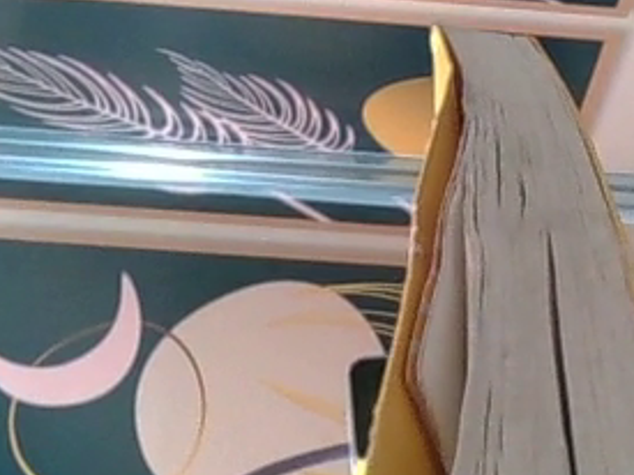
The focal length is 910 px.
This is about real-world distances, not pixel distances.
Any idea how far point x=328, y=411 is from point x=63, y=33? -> 41.2 cm
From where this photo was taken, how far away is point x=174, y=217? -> 99.0 cm
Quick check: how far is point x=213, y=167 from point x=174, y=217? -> 6.7 cm
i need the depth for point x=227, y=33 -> 80.9 cm
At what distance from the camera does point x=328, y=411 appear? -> 89.4 cm
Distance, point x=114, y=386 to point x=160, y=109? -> 27.3 cm
